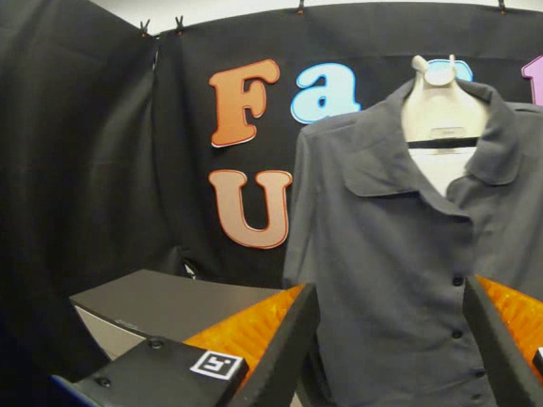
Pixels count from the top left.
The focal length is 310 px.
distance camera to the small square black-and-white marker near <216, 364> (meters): 0.084
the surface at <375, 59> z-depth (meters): 0.945
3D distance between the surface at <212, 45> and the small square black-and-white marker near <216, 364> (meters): 1.392
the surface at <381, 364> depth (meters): 0.375
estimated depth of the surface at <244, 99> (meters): 1.125
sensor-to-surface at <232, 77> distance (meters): 1.140
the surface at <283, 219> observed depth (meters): 1.107
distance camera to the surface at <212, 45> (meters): 1.179
